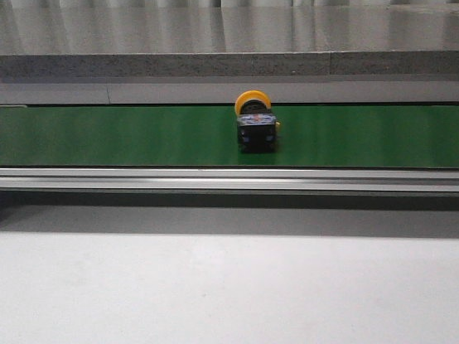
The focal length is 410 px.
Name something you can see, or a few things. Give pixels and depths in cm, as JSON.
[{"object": "grey cabinet front panel", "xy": [366, 92], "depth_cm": 68.0}, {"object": "grey stone countertop slab", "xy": [171, 41], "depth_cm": 128.8}, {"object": "aluminium conveyor frame rail", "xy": [79, 178], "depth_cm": 37.4}]
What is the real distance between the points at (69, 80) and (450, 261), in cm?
64.1
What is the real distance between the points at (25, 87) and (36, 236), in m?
0.42
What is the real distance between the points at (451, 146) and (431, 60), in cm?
30.1
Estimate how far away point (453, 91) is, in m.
0.68
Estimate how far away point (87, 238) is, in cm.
37.7
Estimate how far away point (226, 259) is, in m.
0.35
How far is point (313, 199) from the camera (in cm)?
43.1
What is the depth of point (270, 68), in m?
0.66
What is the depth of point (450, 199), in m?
0.42
